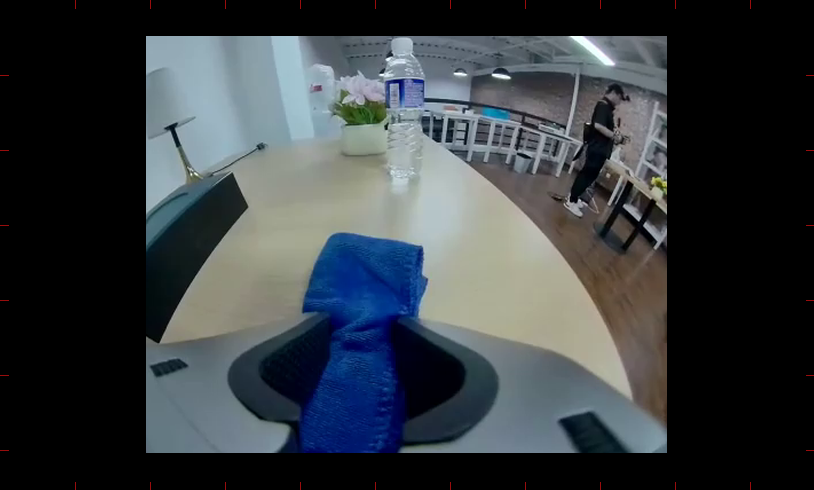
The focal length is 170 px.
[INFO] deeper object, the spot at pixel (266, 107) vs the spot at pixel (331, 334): the spot at pixel (266, 107)
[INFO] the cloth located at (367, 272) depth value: 11.2 cm
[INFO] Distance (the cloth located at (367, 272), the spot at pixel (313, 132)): 179.4 cm
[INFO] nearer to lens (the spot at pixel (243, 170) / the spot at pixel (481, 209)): the spot at pixel (481, 209)
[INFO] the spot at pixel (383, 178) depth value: 29.9 cm
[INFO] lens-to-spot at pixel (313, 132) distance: 128.2 cm
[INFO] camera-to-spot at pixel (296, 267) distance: 14.6 cm
